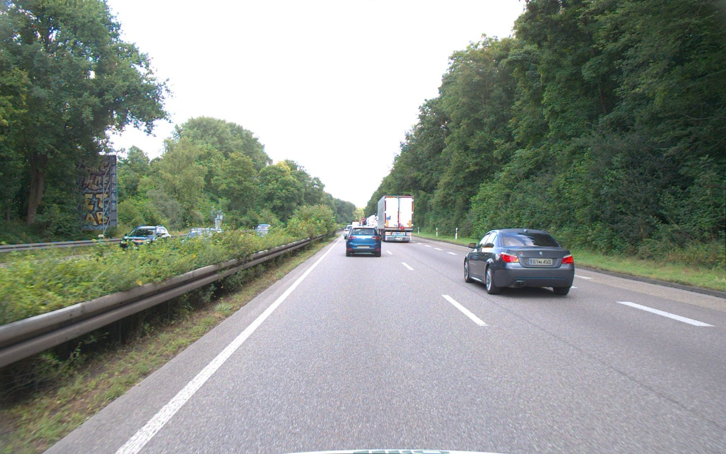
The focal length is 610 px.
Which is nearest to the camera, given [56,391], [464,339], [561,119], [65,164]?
[56,391]

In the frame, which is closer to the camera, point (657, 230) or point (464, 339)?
point (464, 339)

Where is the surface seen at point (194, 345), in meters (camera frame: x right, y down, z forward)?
(-2.19, 1.47, 7.70)

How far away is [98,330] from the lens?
6.47 meters

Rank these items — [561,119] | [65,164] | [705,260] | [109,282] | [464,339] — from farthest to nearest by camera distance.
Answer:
[65,164]
[561,119]
[705,260]
[464,339]
[109,282]

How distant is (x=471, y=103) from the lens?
205ft

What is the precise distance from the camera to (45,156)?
38663 millimetres

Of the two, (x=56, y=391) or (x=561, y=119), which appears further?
(x=561, y=119)

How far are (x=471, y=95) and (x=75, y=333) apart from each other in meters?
59.7

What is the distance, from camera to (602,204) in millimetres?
27276

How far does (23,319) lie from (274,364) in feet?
8.49

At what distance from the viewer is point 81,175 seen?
43866 mm

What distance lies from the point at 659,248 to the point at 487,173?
40.1m

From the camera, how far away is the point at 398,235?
5351cm

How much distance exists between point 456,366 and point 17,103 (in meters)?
32.3

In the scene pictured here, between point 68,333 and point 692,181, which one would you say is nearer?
point 68,333

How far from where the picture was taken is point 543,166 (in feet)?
136

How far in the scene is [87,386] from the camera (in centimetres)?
548

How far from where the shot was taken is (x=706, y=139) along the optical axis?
942 inches

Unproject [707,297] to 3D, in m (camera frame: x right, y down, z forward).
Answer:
(7.36, 1.54, 13.27)

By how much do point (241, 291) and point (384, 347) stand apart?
6699 mm

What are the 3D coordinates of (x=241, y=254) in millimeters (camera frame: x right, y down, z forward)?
(-2805, 642, 13404)

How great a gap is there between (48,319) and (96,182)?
4407cm
